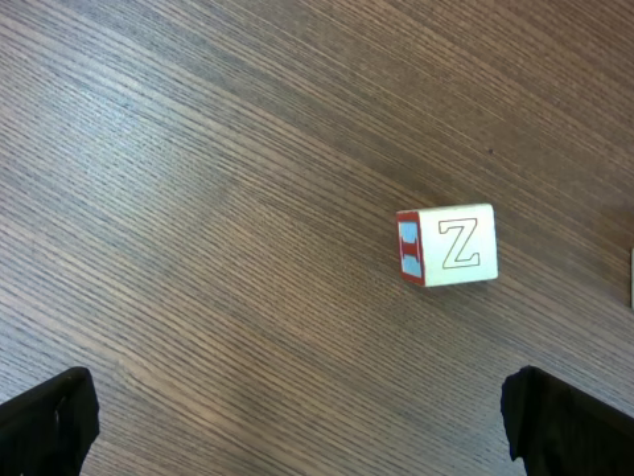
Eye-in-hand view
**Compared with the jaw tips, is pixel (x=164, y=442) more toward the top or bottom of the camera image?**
bottom

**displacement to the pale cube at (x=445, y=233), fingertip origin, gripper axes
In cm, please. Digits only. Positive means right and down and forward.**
(5.3, -0.2, 7.9)

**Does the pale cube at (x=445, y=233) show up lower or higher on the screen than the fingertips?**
higher

